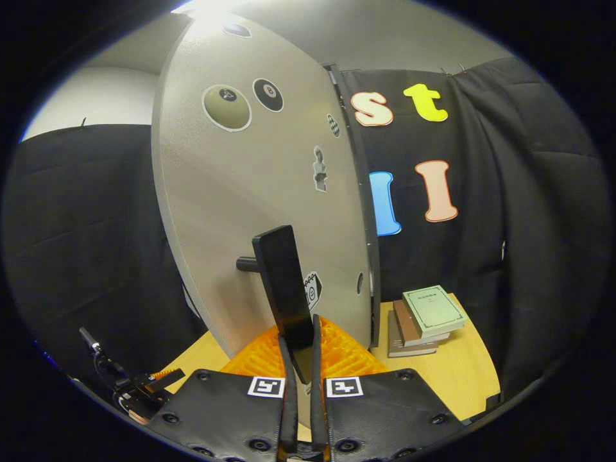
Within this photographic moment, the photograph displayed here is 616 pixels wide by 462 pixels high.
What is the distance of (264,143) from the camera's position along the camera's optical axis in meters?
0.153

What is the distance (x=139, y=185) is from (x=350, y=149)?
0.905 meters

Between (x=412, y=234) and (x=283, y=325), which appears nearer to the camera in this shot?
(x=283, y=325)

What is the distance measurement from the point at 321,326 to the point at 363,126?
0.952 m

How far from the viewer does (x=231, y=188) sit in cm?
12.4

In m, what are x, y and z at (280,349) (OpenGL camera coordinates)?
(-0.016, -0.076, -0.098)

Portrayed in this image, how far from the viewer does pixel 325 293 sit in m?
0.235

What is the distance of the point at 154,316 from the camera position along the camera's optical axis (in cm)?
82.0

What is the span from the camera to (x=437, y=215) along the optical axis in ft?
2.633

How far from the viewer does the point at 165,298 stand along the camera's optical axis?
79.9cm

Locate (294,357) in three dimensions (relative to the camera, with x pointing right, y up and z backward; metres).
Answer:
(-0.008, -0.095, -0.111)

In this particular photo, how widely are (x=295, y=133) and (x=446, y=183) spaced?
2.875 feet

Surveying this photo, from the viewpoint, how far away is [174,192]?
3.47 inches

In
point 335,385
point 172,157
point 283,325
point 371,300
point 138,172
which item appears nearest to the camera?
point 335,385

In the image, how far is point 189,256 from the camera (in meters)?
0.095

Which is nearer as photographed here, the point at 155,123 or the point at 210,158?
the point at 155,123

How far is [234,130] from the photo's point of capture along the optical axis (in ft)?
0.403

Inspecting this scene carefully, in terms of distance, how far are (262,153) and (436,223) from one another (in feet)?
2.983

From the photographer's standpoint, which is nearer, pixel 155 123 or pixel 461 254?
pixel 155 123

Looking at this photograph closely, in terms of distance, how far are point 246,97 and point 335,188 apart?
18.3cm

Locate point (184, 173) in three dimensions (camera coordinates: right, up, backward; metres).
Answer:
(-0.067, 0.036, -0.093)

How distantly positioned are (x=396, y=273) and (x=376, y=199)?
0.404 metres

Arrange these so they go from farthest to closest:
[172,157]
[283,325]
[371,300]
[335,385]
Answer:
[371,300] > [283,325] > [172,157] > [335,385]
